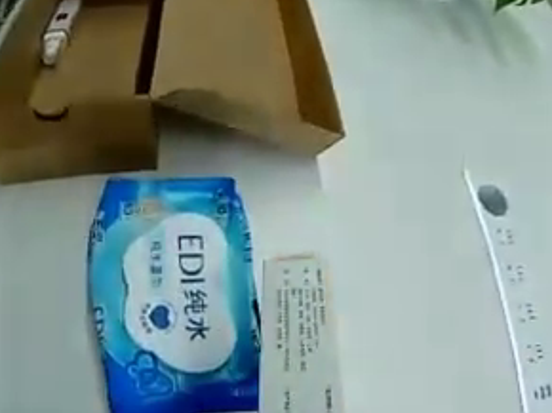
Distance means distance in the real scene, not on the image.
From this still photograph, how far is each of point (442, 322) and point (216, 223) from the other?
0.21 meters

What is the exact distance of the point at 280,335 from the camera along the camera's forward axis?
0.438 ft

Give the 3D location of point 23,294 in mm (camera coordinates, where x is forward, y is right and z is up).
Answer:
(269, -202, -60)

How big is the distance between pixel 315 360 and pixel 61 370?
22.1cm

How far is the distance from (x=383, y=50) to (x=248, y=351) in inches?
16.51

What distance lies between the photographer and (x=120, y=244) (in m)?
0.26

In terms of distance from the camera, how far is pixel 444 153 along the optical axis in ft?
1.36

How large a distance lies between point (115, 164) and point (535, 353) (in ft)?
1.40

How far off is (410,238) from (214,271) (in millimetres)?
184

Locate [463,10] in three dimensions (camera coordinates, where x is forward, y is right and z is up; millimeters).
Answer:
(623, 331, 379)

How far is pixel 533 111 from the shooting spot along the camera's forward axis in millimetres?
508

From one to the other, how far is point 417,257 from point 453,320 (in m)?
0.07

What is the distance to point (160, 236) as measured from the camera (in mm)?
270

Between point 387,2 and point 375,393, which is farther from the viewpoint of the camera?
point 387,2

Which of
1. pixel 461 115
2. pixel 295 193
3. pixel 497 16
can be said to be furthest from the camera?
pixel 497 16

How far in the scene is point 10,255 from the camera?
0.28m

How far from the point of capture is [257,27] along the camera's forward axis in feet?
1.36

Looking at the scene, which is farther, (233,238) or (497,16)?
(497,16)

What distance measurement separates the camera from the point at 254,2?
0.44m

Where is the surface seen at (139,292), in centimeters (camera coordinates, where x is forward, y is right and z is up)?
(24.7, -8.9, -5.3)

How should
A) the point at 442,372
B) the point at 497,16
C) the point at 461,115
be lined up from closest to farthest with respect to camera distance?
1. the point at 442,372
2. the point at 461,115
3. the point at 497,16

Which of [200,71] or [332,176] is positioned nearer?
[200,71]

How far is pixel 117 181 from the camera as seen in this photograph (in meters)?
0.27
